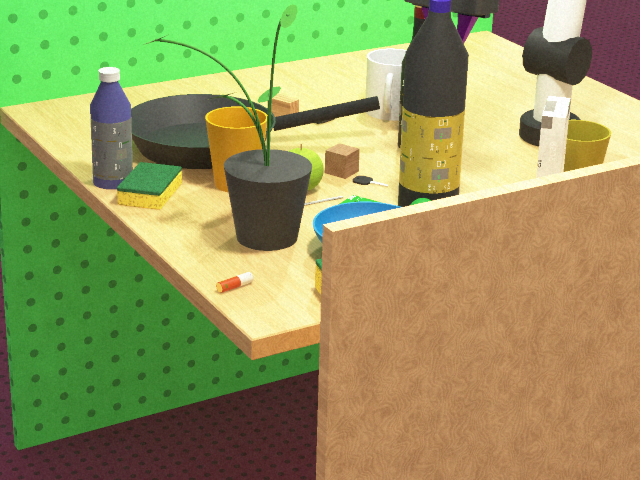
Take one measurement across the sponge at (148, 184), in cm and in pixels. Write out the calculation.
Real span ≈ 8.6 cm
Endpoints: (121, 182), (177, 188)
Span in pixels = √((177 - 121)² + (188 - 182)²) = 56 px
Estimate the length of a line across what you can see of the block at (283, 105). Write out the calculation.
Real span ≈ 4.4 cm
Endpoints: (272, 105), (298, 105)
Span in pixels = 298 - 272 = 26 px
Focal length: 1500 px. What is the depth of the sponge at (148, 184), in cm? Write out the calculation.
Distance from the camera = focal length × real span / span in pixels = 1500 × 8.6 / 56 = 230.4 cm
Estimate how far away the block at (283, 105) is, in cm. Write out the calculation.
Distance from the camera = focal length × real span / span in pixels = 1500 × 4.4 / 26 = 253.8 cm
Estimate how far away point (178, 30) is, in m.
2.634
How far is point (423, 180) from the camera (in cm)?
212.5
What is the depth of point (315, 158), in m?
2.203
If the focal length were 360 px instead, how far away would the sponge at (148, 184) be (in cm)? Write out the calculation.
Distance from the camera = focal length × real span / span in pixels = 360 × 8.6 / 56 = 55.3 cm
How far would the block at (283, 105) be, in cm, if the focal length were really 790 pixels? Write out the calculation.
Distance from the camera = focal length × real span / span in pixels = 790 × 4.4 / 26 = 133.7 cm
